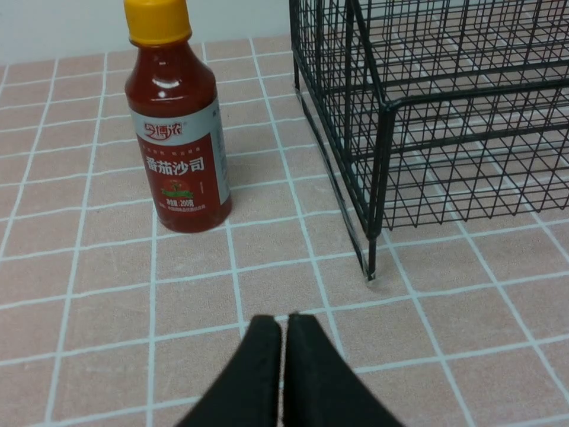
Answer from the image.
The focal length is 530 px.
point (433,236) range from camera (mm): 341
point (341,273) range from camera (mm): 318
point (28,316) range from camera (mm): 299
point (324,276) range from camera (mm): 317
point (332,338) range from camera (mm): 284
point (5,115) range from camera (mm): 464
